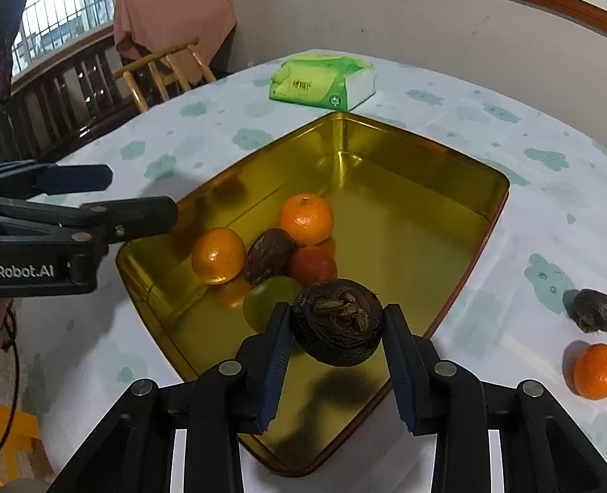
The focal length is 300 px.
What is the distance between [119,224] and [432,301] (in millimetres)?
182

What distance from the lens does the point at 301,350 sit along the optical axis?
0.172 meters

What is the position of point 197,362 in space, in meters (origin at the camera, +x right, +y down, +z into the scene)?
(-0.068, 0.073, 0.173)

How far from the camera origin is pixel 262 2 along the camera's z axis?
54.82 inches

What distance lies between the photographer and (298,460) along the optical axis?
0.130m

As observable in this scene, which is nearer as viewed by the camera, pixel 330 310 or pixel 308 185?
pixel 330 310

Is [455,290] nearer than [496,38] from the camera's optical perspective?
Yes

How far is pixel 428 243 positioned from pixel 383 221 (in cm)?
4.0

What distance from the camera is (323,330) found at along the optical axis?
0.354 ft

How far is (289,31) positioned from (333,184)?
5.252 ft

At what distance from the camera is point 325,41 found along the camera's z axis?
4.024 ft

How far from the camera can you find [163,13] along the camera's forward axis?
1412 millimetres

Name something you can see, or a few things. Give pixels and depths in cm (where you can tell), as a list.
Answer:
- green fruit [267, 301]
- dark wrinkled fruit [269, 255]: 18.2 cm
- green tissue pack [323, 82]: 34.7 cm
- red tomato [314, 266]: 17.8 cm
- gold metal tray [437, 157]: 22.0 cm

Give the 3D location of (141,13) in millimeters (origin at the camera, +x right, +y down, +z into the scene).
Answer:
(-1137, -1505, 1325)

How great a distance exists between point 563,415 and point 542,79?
99.0 centimetres

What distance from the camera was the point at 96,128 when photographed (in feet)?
5.352

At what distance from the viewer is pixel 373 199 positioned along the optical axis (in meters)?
0.250

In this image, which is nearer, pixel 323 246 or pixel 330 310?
pixel 330 310
